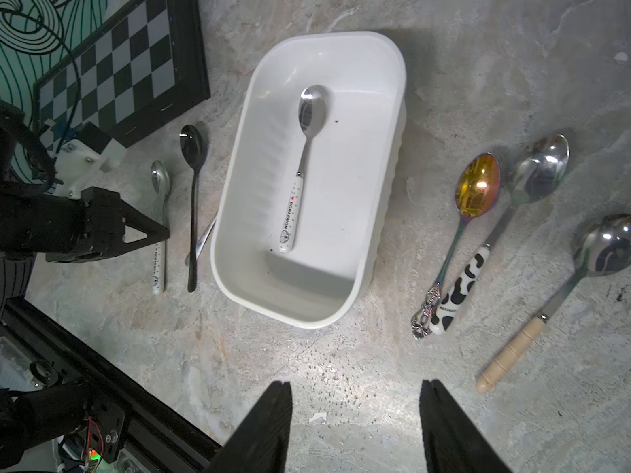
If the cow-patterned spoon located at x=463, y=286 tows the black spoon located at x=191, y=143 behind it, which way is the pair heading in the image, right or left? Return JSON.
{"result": "right"}

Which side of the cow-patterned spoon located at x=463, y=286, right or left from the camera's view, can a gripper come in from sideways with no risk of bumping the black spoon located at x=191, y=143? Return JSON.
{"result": "right"}

